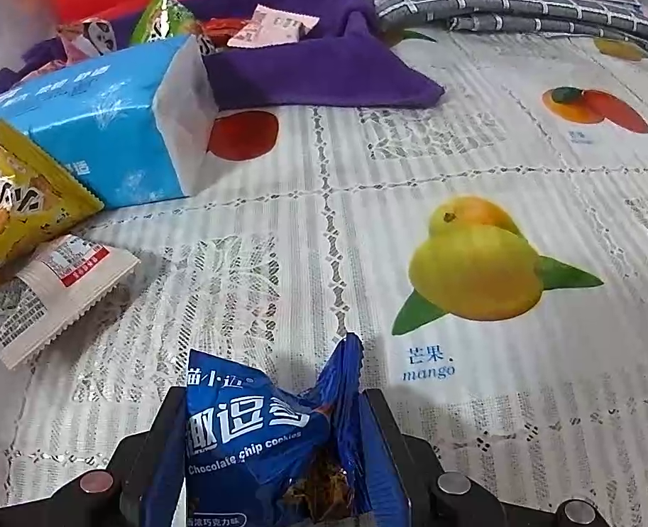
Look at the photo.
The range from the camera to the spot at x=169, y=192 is 0.202 metres.
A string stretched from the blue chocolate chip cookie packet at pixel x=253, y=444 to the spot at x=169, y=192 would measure 0.143 metres.
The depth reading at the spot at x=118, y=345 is 0.149 metres.
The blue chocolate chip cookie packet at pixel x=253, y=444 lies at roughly 0.098 metres from the camera.
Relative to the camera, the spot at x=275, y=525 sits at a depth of 0.099 metres.
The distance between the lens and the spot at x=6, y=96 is 0.211 metres.
